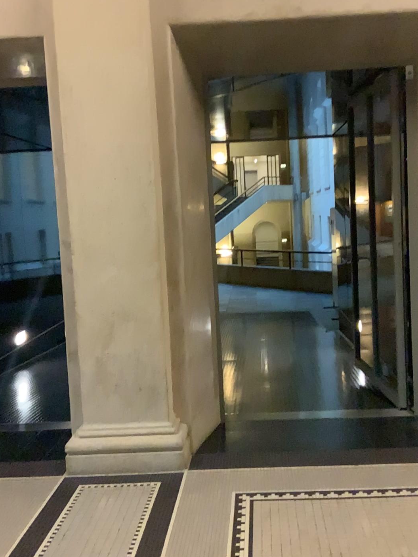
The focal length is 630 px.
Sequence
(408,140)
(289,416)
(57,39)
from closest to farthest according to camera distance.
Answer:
(57,39) → (408,140) → (289,416)

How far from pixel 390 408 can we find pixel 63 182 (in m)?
2.88

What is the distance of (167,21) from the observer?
12.5 feet

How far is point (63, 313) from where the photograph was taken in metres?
4.11

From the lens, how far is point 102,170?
149 inches

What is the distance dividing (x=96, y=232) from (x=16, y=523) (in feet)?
5.38

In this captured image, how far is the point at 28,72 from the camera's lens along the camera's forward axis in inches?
169

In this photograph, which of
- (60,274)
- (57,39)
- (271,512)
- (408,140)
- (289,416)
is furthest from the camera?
(289,416)

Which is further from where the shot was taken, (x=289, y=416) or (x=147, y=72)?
(x=289, y=416)

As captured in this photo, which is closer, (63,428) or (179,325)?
(179,325)

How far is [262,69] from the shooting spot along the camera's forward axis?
4433 millimetres

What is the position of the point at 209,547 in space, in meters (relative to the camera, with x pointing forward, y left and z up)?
(2.92, 0.00, -1.22)

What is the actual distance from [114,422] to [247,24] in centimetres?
257

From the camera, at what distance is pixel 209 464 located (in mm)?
3847

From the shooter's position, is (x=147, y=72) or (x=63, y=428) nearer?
(x=147, y=72)

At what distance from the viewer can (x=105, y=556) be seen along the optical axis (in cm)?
292

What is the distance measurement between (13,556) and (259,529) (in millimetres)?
1134

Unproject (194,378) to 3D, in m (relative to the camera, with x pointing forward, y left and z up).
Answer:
(4.29, 0.10, -0.67)

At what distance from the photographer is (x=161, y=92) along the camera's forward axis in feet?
12.7

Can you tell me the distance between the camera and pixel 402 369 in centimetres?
471

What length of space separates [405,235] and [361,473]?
182cm

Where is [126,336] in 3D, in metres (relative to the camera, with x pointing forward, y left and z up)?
(3.90, 0.50, -0.35)

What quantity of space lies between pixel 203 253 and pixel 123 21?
1.60 metres
